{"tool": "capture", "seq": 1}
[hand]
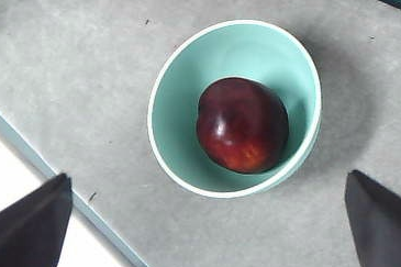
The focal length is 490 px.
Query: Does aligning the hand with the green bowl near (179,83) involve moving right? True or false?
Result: false
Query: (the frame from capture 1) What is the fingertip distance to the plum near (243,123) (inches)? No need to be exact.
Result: 7 inches
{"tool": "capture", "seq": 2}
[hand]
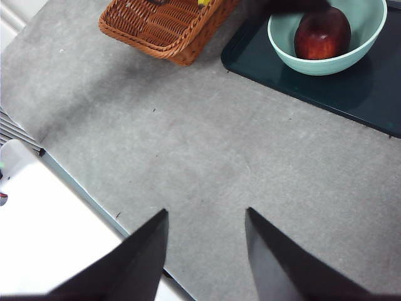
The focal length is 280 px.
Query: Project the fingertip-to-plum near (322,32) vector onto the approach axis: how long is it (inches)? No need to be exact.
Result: 9 inches
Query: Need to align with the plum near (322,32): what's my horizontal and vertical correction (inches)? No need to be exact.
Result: right: 5 inches; up: 3 inches
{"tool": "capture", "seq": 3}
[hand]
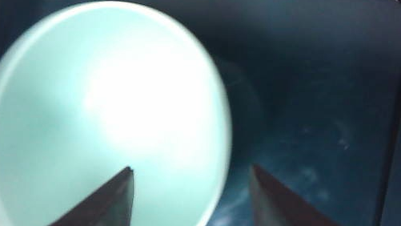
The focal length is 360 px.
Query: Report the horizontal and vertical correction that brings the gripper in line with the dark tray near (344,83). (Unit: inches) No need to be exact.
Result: right: 3 inches; up: 0 inches
